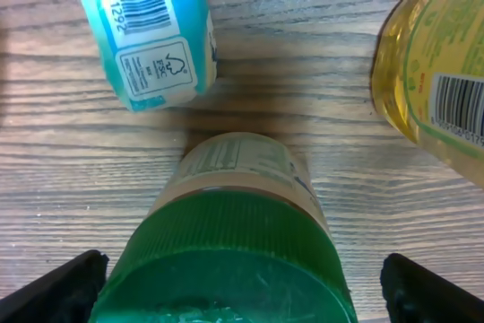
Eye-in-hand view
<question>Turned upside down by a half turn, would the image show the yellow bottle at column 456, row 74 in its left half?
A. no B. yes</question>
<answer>B.</answer>
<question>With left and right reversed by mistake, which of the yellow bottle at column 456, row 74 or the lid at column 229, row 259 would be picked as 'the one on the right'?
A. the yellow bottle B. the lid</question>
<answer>B.</answer>
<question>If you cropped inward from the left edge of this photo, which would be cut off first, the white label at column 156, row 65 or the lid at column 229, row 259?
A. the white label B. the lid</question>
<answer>A.</answer>
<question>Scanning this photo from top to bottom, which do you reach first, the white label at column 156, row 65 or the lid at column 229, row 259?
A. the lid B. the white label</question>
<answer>B.</answer>
